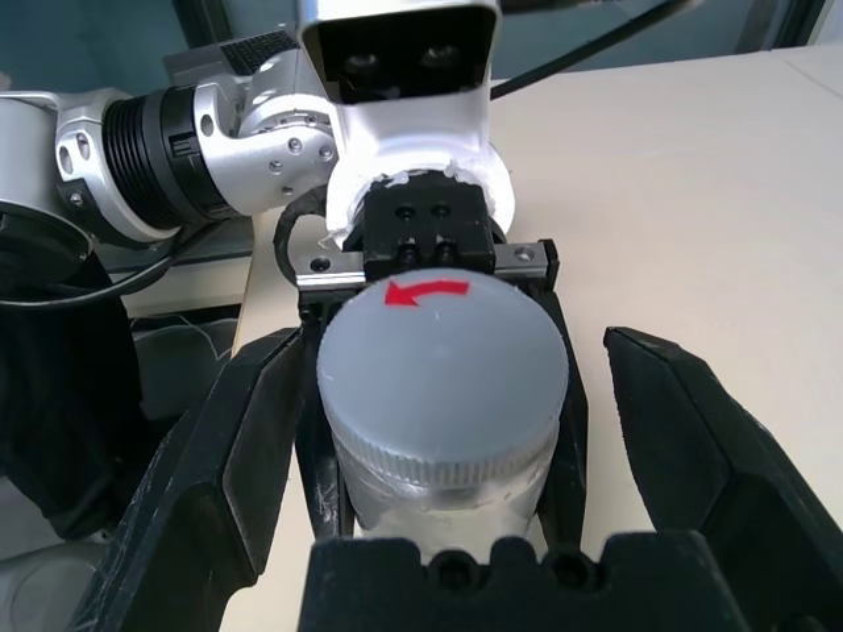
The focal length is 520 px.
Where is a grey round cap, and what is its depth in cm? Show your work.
Pixel: (443, 365)
Edges: (318, 377), (567, 377)
Apparent size = 567 − 318 = 249 px
Real size ≈ 5.0 cm
Depth = focal length × real size / apparent size = 520 × 5.0 / 249 = 10.4 cm
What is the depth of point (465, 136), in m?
0.184
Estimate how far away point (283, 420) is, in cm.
11.1
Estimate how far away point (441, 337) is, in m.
0.109
